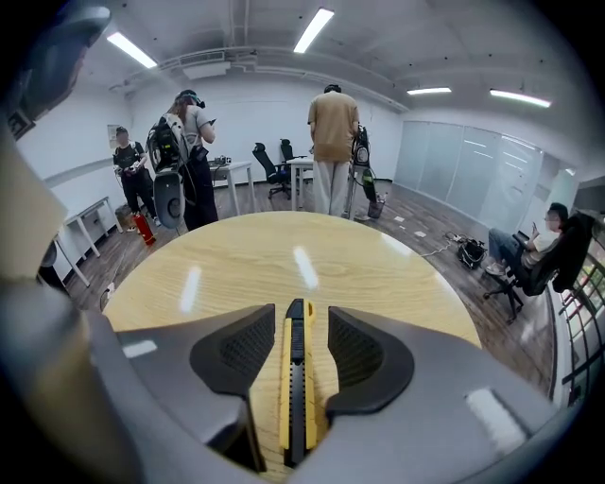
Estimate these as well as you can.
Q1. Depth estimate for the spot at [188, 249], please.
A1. From where the picture was taken, the spot at [188, 249] is about 25.1cm away.

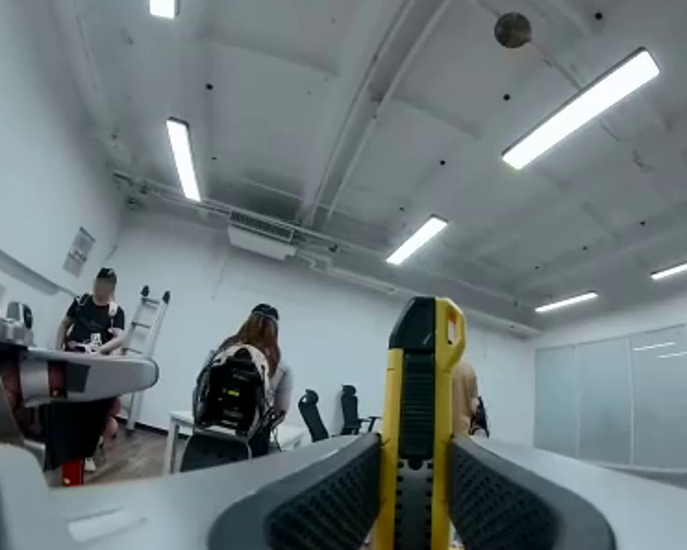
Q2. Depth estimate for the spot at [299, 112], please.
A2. From where the picture was taken, the spot at [299, 112] is about 194.1cm away.

